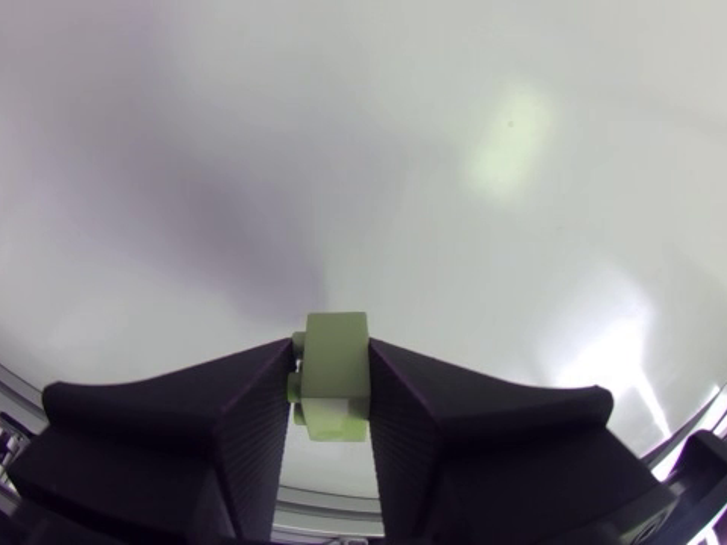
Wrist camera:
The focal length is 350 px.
Straight-line distance, the spot at pixel (470, 137) to the green brick at (333, 376): nine centimetres.
From the lens, the green brick at (333, 376) is about nine centimetres away.
The distance from the camera to the spot at pixel (112, 309) comes out to fourteen centimetres.
The 3D distance between the spot at pixel (247, 200) and the spot at pixel (327, 345) comes to six centimetres.
